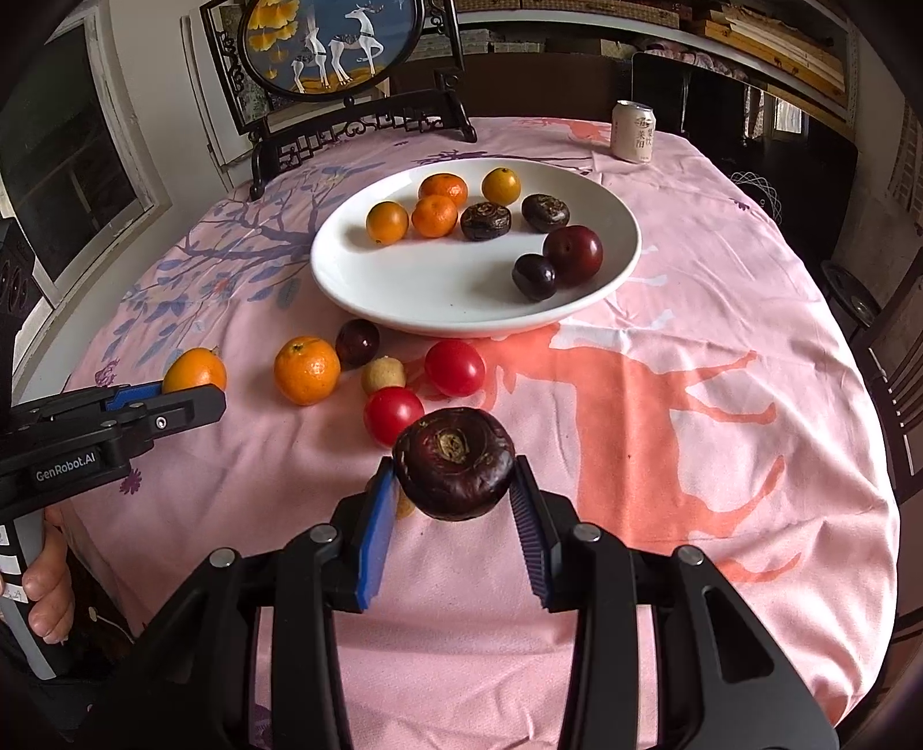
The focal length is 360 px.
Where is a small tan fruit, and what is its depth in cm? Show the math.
Pixel: (384, 374)
Edge pixels: (361, 379), (404, 369)
Span in pixels = sqrt((404 - 361)**2 + (379 - 369)**2) = 44 px
Physical span ~ 2.4 cm
Depth = focal length * physical span / span in pixels = 360 * 2.4 / 44 = 19.6 cm
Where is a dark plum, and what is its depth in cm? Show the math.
Pixel: (358, 341)
Edge pixels: (336, 351), (380, 335)
Span in pixels = sqrt((380 - 336)**2 + (351 - 335)**2) = 47 px
Physical span ~ 2.8 cm
Depth = focal length * physical span / span in pixels = 360 * 2.8 / 47 = 21.4 cm
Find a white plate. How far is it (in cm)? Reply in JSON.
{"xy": [439, 288], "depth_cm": 24.1}
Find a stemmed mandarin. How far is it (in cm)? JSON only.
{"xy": [307, 370], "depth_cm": 18.0}
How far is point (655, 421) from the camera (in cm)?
16.7
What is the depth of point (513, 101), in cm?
90.3
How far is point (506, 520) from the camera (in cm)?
15.0
